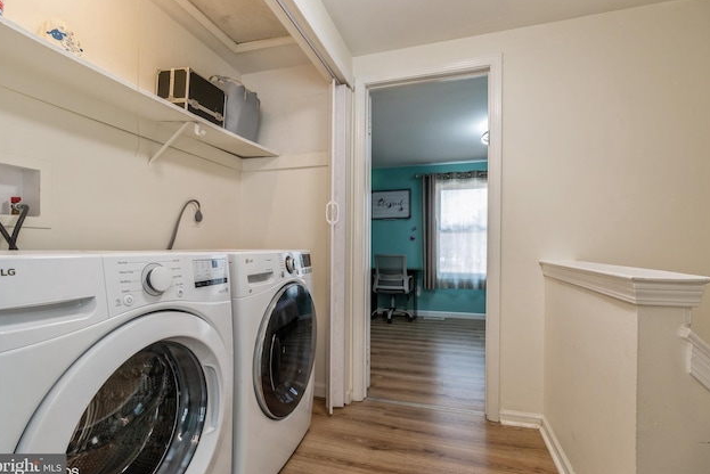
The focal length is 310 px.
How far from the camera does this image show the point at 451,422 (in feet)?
5.75

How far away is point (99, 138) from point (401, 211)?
397 cm

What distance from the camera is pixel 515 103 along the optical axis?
5.82 feet

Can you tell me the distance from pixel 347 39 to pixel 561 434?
232 cm

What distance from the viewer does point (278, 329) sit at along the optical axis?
127cm

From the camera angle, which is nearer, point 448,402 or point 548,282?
point 548,282

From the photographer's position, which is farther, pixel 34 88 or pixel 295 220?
pixel 295 220

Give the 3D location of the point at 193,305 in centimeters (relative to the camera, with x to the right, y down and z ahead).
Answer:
(-45, 19, 86)

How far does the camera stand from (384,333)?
12.0 feet

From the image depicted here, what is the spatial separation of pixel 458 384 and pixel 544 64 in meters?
2.09

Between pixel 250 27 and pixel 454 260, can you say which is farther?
pixel 454 260

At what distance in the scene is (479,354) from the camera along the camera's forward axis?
9.53ft

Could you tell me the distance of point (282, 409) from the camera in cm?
129

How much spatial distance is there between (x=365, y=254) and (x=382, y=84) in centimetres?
109

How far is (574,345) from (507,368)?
0.54m

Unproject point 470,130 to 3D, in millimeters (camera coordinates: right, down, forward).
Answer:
(1223, -1135, 3342)

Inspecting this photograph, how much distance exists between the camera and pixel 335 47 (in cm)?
170

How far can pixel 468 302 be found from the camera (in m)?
4.54

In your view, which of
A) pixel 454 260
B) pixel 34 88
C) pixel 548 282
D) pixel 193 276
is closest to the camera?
pixel 193 276

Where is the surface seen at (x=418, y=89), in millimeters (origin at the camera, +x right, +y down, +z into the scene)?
(501, -1163, 2470)

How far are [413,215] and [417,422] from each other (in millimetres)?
3387

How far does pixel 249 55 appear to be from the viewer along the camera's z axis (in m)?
2.01

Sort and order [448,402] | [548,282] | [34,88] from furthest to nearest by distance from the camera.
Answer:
[448,402]
[548,282]
[34,88]
